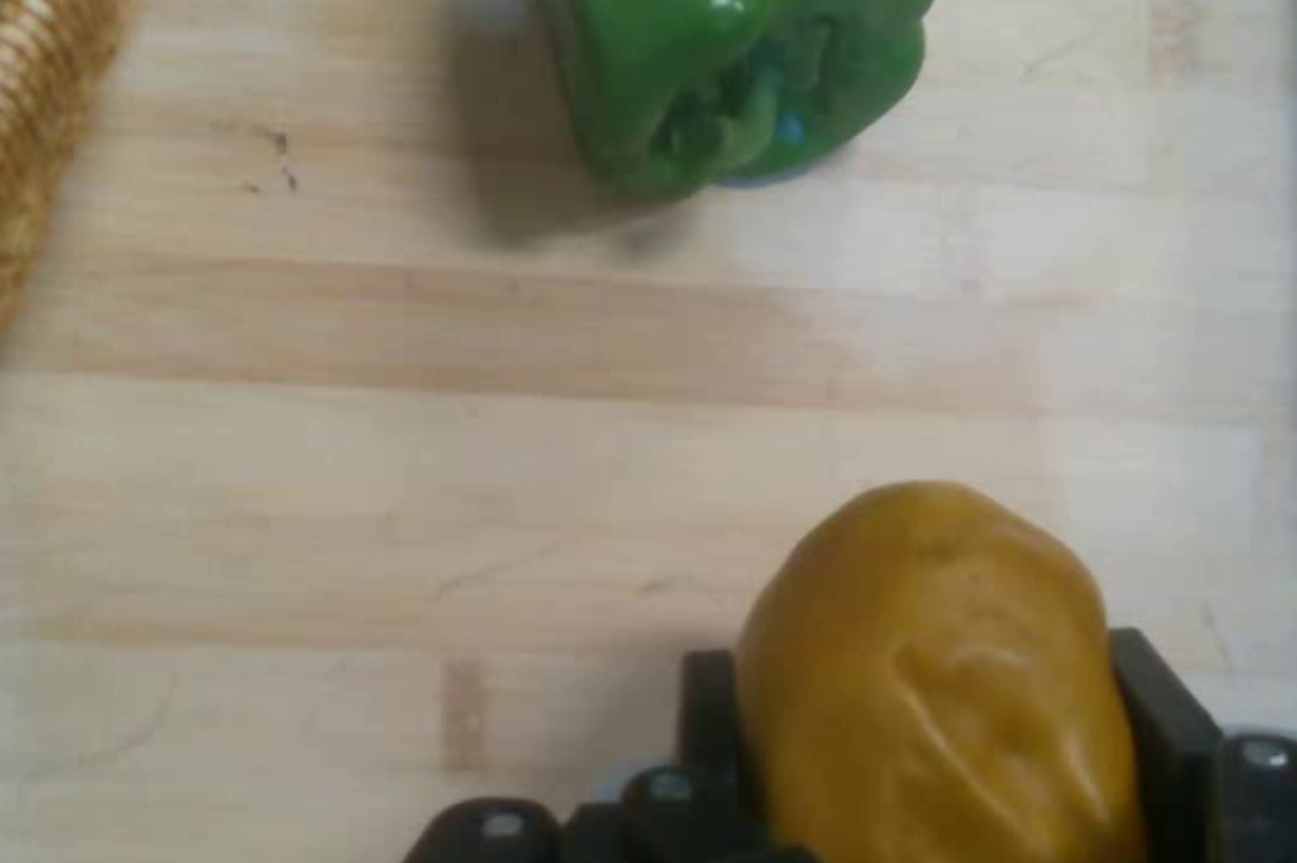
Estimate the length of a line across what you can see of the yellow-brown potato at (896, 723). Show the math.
True span ≈ 4.1 cm
Edge pixels: (747, 741), (1119, 697)
Apparent span = √((1119 − 747)² + (741 − 697)²) = 375 px
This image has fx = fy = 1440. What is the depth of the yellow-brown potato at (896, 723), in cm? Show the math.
Distance from the camera = focal length × true span / apparent span = 1440 × 4.1 / 375 = 15.7 cm
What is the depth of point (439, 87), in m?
0.28
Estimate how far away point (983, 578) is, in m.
0.17
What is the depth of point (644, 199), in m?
0.28
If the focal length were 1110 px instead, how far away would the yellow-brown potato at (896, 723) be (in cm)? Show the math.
Distance from the camera = focal length × true span / apparent span = 1110 × 4.1 / 375 = 12.1 cm
